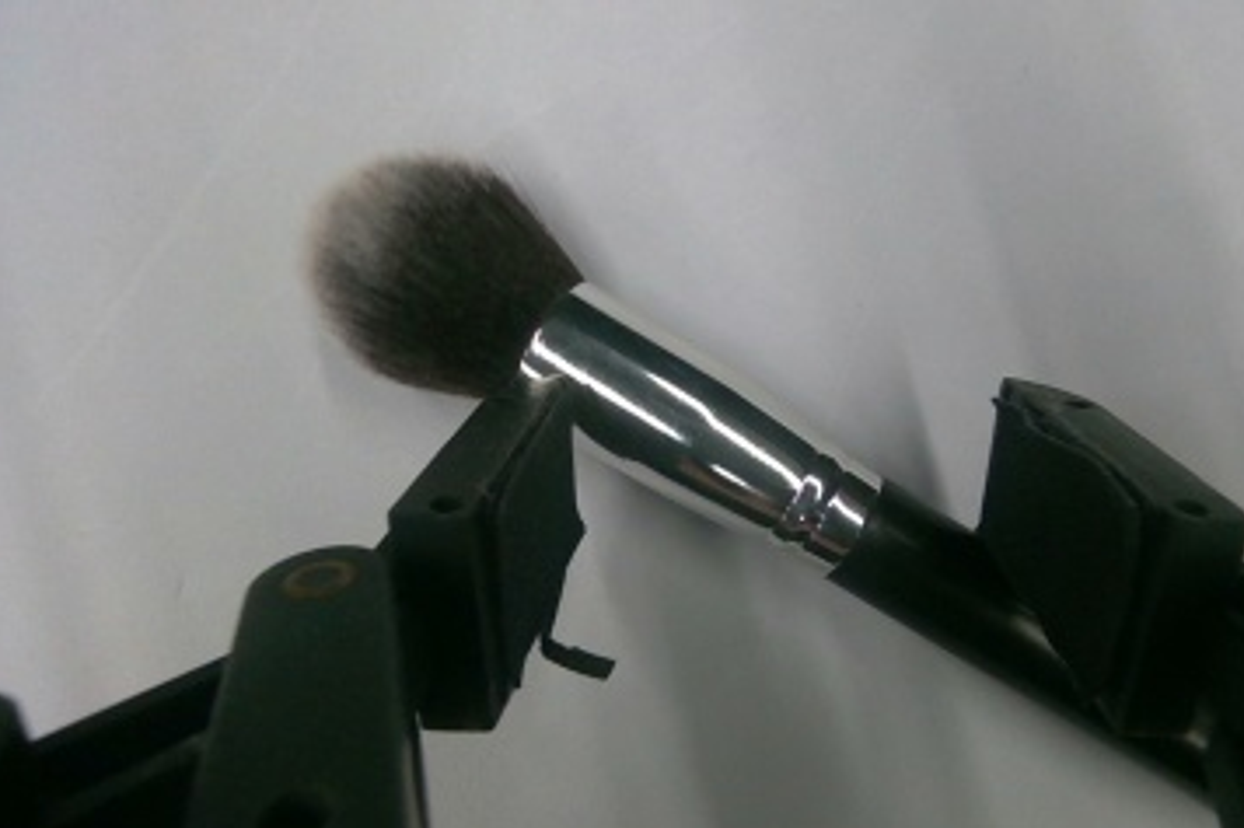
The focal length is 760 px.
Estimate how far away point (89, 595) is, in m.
0.118
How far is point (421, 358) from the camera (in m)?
0.111
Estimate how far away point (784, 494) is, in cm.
10.2
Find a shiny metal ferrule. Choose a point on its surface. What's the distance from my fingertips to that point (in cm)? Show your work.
Where the fingertips would meet: pixel (782, 463), depth: about 11.2 cm
Shiny metal ferrule: pixel (690, 434), depth: about 10.2 cm
Forward = object depth - fingertip depth = 10.2 - 11.2 = -1.0 cm
Right of the fingertips: about -1.3 cm
Down from the fingertips: about -0.4 cm
Distance = sqrt(forward^2 + right^2 + down^2) = sqrt((-1.0)^2 + (-1.3)^2 + (-0.4)^2) = 1.7 cm
